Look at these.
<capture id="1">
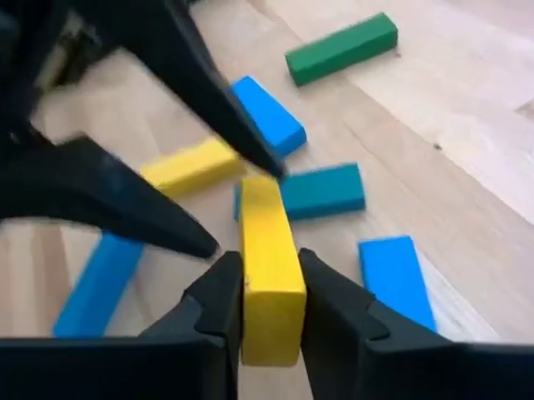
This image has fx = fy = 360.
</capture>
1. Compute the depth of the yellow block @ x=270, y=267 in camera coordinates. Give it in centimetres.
~8.9 centimetres
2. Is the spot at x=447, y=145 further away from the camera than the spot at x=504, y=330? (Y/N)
Y
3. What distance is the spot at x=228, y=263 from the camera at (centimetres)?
~9.2 centimetres
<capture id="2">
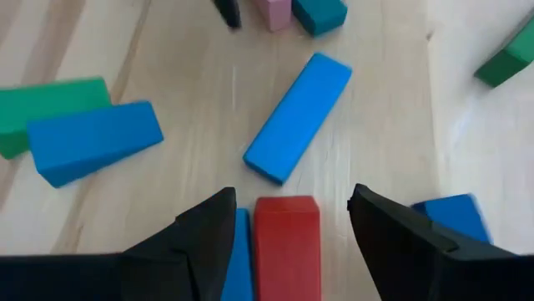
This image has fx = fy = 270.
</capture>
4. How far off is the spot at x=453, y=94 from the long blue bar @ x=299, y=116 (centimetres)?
~9.9 centimetres
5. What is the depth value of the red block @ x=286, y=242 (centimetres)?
~11.5 centimetres
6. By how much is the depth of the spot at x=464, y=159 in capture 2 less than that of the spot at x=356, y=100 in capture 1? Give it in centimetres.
9.9 centimetres
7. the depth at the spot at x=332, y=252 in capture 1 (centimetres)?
~19.5 centimetres
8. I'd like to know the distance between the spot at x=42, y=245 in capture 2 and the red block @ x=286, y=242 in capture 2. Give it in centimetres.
~12.9 centimetres
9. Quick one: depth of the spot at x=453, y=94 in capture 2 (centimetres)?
~16.1 centimetres
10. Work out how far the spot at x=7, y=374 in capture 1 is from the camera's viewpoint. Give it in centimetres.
~3.3 centimetres
